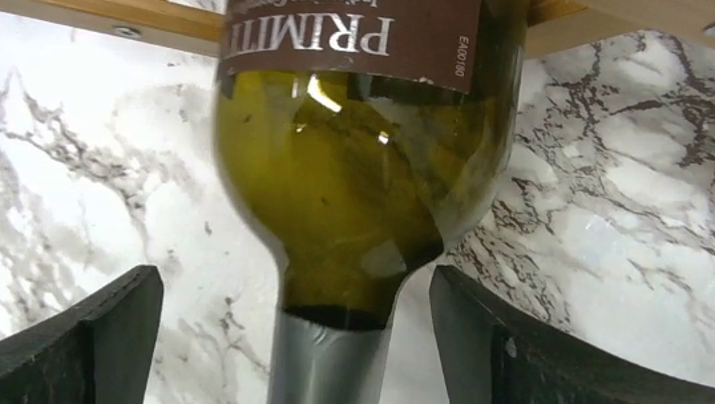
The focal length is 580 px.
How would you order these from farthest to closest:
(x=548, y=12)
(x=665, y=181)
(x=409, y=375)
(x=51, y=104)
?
1. (x=51, y=104)
2. (x=409, y=375)
3. (x=665, y=181)
4. (x=548, y=12)

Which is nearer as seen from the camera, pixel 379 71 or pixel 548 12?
pixel 379 71

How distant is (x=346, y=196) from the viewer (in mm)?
121

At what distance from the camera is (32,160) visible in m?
0.291

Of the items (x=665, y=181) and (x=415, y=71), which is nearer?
(x=415, y=71)

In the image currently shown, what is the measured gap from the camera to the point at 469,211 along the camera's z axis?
5.20 inches

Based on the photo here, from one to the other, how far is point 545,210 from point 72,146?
225 mm

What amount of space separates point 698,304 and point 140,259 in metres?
0.222

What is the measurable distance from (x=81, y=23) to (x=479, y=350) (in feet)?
0.469

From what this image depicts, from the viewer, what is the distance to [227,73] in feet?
0.420

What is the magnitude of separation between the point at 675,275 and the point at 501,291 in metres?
0.055

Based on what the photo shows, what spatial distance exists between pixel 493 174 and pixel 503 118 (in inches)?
0.50

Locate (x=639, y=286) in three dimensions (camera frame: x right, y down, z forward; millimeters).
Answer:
(93, 28, 196)

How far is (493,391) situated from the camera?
0.100 meters

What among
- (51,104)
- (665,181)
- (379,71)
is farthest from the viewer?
(51,104)

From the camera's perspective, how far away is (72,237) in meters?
0.278

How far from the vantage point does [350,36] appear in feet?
0.366

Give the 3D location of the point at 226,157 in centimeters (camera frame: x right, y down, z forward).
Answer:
(-3.1, -1.0, 13.3)

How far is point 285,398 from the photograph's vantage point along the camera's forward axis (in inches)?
5.26

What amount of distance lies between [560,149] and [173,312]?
175 mm

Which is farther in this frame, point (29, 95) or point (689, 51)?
point (29, 95)

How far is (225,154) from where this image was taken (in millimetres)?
133

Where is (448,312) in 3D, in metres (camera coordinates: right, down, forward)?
(0.020, 0.025, 0.133)
